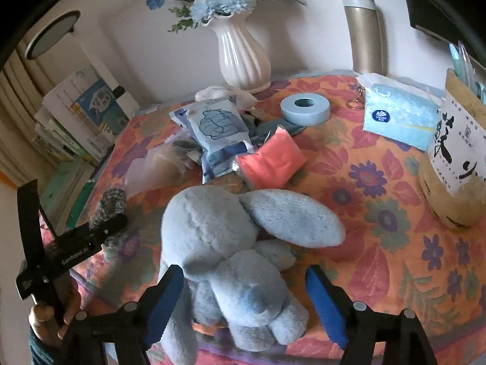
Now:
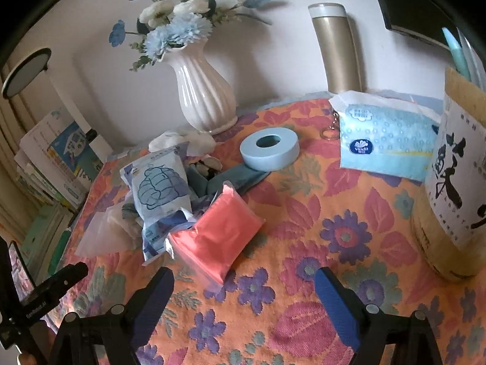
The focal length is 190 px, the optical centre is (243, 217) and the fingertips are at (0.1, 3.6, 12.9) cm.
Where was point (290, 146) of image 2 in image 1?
[324, 109]
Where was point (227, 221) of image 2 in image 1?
[282, 152]
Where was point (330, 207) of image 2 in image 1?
[356, 156]
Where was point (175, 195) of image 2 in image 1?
[236, 131]
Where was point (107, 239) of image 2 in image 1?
[153, 175]
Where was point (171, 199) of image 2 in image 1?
[233, 133]
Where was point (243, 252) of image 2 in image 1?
[291, 179]
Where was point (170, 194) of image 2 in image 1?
[232, 129]
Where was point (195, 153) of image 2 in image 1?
[239, 106]
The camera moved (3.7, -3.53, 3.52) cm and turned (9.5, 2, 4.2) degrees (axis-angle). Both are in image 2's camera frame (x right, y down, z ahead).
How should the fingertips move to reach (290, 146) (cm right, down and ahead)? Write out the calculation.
Same point in image 1: (324, 109)
Lens distortion: too large to triangulate
Depth by eye ~ 18.3 cm
Right of the camera ~ 4.9 cm
Down from the camera ~ -7.3 cm
From the fingertips = (right, down, depth) - fingertips = (4.9, -7.3, 18.3) - (0.1, 3.6, 12.9) = (4.8, -10.9, 5.4) cm
Would closing now pinch that exact spot? no
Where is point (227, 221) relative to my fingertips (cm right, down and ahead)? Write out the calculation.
Same point in image 1: (282, 152)
Lens distortion: small
With the camera's turn undone = (282, 152) rotated by (-9.5, -2, -4.2) degrees = (270, 184)
Parallax in x = 270 - 227 = 43 px
Pixels from centre = 270 - 243 = 27 px
Depth = (focal length * move right - pixels from centre * move ahead) / parallax = (190 * 3.7 - 27 * 3.52) / 43 = (703 - 95.04) / 43 = 607.96 / 43 = 14.1 cm
Right of the camera = (x - centre x) * depth / focal length = (227 - 243) * 14.1 / 190 = -1.2 cm
Down from the camera = (y - centre y) * depth / focal length = (221 - 217) * 14.1 / 190 = 0.3 cm
From the fingertips = (right, down, depth) - fingertips = (-1.2, 0.3, 14.1) - (0.1, 3.6, 12.9) = (-1.3, -3.3, 1.2) cm
Would closing now pinch that exact spot? no
